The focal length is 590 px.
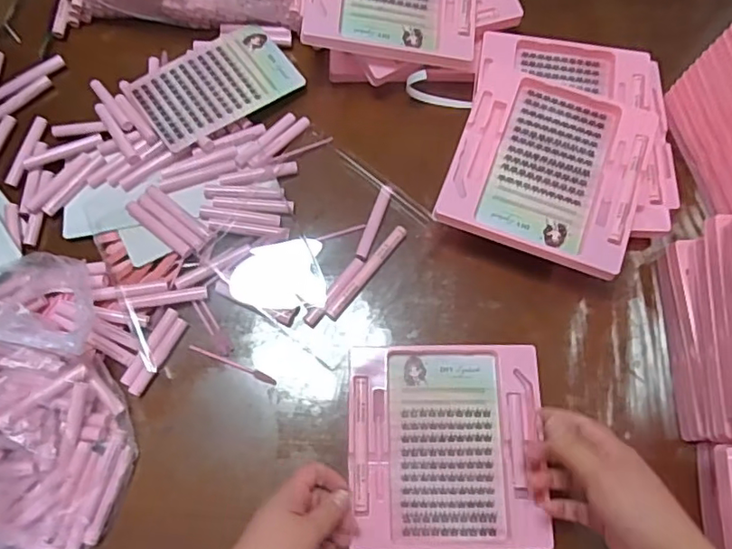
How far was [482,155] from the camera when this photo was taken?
2.028 feet

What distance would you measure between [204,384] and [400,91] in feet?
1.31

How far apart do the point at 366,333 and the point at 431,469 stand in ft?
0.49

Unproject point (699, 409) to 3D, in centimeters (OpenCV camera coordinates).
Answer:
(31.7, 12.8, 55.6)

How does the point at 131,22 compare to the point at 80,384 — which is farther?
the point at 131,22

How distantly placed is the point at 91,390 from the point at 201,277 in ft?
0.50

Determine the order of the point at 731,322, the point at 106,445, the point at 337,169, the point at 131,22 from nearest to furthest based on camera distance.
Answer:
the point at 731,322 → the point at 106,445 → the point at 337,169 → the point at 131,22

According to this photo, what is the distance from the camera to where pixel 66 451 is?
0.55m

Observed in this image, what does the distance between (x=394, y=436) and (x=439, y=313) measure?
0.450ft

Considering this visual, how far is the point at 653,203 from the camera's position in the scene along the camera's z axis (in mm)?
631

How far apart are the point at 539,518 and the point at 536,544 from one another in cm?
2.3

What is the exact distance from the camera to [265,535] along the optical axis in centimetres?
46.2

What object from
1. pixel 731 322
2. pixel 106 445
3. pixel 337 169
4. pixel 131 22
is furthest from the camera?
pixel 131 22

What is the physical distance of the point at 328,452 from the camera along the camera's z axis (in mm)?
583

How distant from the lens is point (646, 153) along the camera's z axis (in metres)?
0.61

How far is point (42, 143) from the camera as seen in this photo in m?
0.67

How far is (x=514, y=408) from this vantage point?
577 mm

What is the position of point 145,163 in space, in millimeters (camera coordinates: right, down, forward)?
(-246, -123, 653)

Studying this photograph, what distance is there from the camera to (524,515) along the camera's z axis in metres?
0.55

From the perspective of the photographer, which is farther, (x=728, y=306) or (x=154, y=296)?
(x=154, y=296)

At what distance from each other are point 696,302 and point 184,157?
55.3 centimetres

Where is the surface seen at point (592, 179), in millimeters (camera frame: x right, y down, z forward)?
(238, -100, 617)

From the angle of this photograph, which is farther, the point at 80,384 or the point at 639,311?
the point at 639,311
